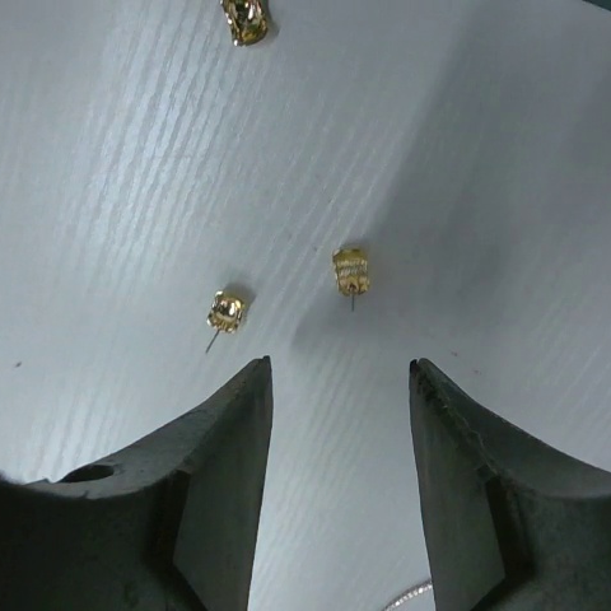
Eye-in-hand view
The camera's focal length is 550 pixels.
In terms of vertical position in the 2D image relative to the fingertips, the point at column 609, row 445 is further down.
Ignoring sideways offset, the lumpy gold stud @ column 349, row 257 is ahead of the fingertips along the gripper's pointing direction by 1.0 in.
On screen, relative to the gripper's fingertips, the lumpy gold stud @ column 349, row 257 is higher.
